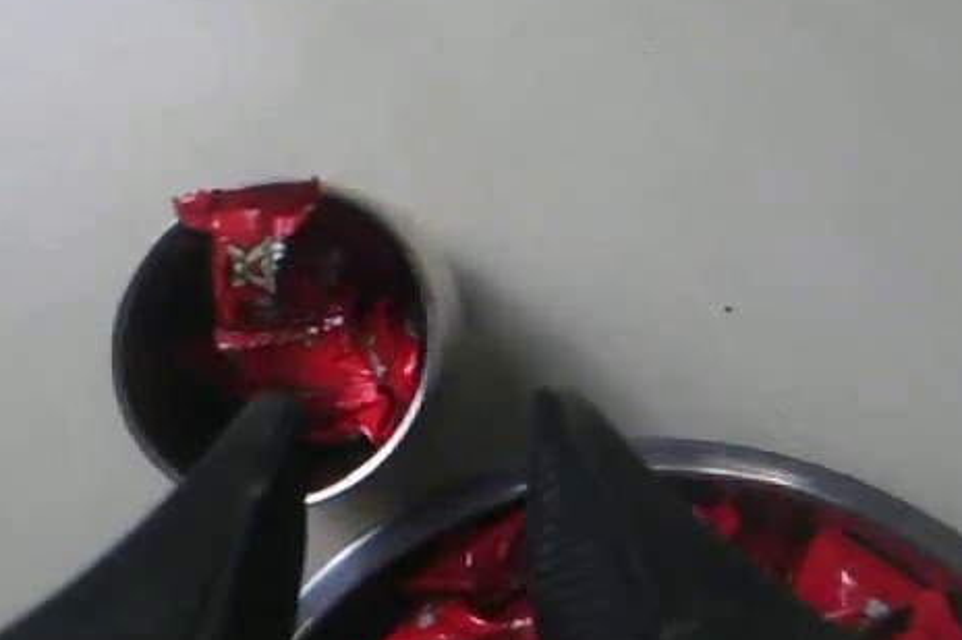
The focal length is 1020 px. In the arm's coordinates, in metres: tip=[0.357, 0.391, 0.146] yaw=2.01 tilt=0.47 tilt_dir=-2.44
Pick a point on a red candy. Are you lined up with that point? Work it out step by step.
Red candy: at (849, 583)
Going straight down, the gripper lands at: (485, 370)
Error right in the picture ≈ 0.088 m
Error up in the picture ≈ -0.046 m
Picture right, in the arm's axes = (cos(yaw), sin(yaw)) = (cos(2.01), sin(2.01)) = (-0.425, 0.905)
Picture up, in the arm's axes = (-sin(yaw), cos(yaw)) = (-0.905, -0.425)
Move = error right · picture right + error up · picture up = 0.088 · (-0.425, 0.905) + (-0.046) · (-0.905, -0.425) = (0.004, 0.099) m
Target = tip + move = (0.357, 0.391) + (0.004, 0.099) = (0.361, 0.490) m
Length of the move = √(0.004² + 0.099²) = 0.099 m
Lined up (within 0.02 m)? 0.099 ≥ 0.02, so no
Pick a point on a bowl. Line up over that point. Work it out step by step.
Bowl: at (175, 413)
Going straight down, the gripper lands at: (485, 370)
Error right in the picture ≈ -0.061 m
Error up in the picture ≈ -0.006 m
Picture right, in the arm's axes = (cos(yaw), sin(yaw)) = (cos(2.01), sin(2.01)) = (-0.425, 0.905)
Picture up, in the arm's axes = (-sin(yaw), cos(yaw)) = (-0.905, -0.425)
Move = error right · picture right + error up · picture up = -0.061 · (-0.425, 0.905) + (-0.006) · (-0.905, -0.425) = (0.031, -0.053) m
Target = tip + move = (0.357, 0.391) + (0.031, -0.053) = (0.388, 0.338) m
Length of the move = √(0.031² + (-0.053)²) = 0.061 m
Lined up to begin with (within 0.02 m)? 0.061 ≥ 0.02, so no
